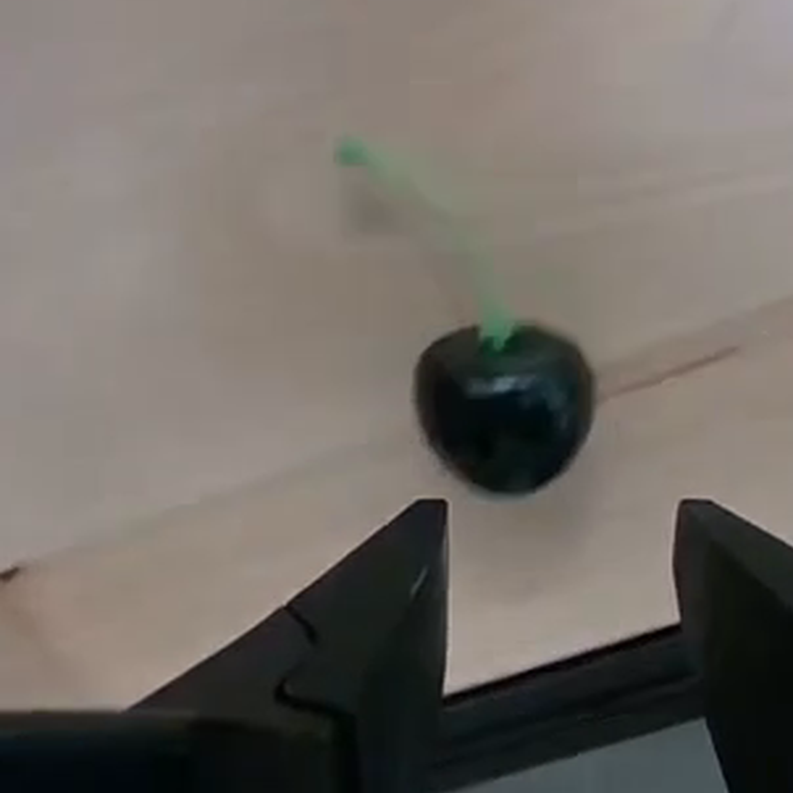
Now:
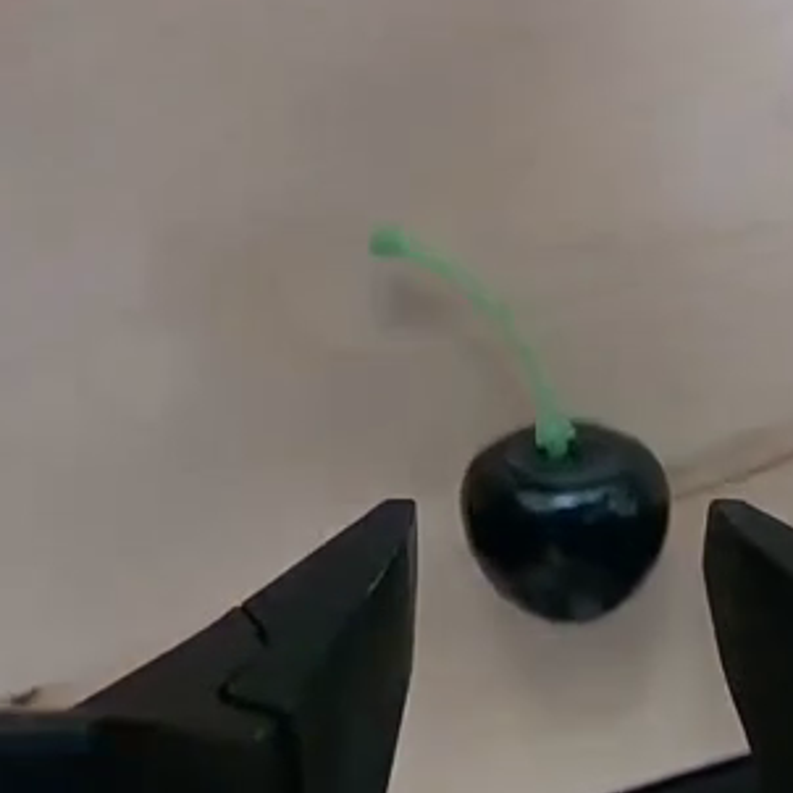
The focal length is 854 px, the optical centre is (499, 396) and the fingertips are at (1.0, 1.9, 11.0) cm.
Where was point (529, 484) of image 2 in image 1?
[471, 374]
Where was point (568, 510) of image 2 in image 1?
[504, 395]
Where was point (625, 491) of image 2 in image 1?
[556, 382]
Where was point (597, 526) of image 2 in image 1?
[532, 410]
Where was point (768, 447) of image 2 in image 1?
[685, 352]
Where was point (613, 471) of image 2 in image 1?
[545, 363]
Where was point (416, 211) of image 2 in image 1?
[375, 125]
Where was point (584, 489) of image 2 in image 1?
[518, 377]
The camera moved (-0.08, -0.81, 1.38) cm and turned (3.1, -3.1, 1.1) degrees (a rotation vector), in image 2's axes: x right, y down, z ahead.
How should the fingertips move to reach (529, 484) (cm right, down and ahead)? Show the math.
Match in image 1: (471, 374)
Lens distortion: small
With the camera's turn undone = (471, 374) rotated by (-3.1, 3.1, -1.1) degrees = (517, 420)
Shift in y = 420 − 484 = -64 px
Pixels from centre = 420 − 396 = 24 px
Depth = (focal length × move down − pixels from centre × move ahead) ÷ shift = (854 × (-0.81) − 24 × 1.38) ÷ (-64) = (-691.74 − 33.12) ÷ (-64) = -724.86 ÷ (-64) = 11.3 cm
Right of the camera = (x − centre x) × depth ÷ focal length = (529 − 499) × 11.3 ÷ 854 = 0.4 cm
Down from the camera = (y − centre y) × depth ÷ focal length = (484 − 396) × 11.3 ÷ 854 = 1.2 cm
From the fingertips = (right, down, depth) − fingertips = (0.4, 1.2, 11.3) − (1.0, 1.9, 11.0) = (-0.6, -0.7, 0.3) cm
Would the fingertips close on that exact spot? maybe
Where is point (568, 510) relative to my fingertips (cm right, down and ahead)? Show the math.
Match in image 1: (504, 395)
Lens distortion: small
With the camera's turn undone = (504, 395) rotated by (-3.1, 3.1, -1.1) degrees = (551, 441)
Shift in y = 441 − 510 = -69 px
Pixels from centre = 441 − 396 = 45 px
Depth = (focal length × move down − pixels from centre × move ahead) ÷ shift = (854 × (-0.81) − 45 × 1.38) ÷ (-69) = (-691.74 − 62.1) ÷ (-69) = -753.84 ÷ (-69) = 10.9 cm
Right of the camera = (x − centre x) × depth ÷ focal length = (568 − 499) × 10.9 ÷ 854 = 0.9 cm
Down from the camera = (y − centre y) × depth ÷ focal length = (510 − 396) × 10.9 ÷ 854 = 1.5 cm
From the fingertips = (right, down, depth) − fingertips = (0.9, 1.5, 10.9) − (1.0, 1.9, 11.0) = (-0.1, -0.4, -0.1) cm
Would the fingertips close on that exact spot? yes
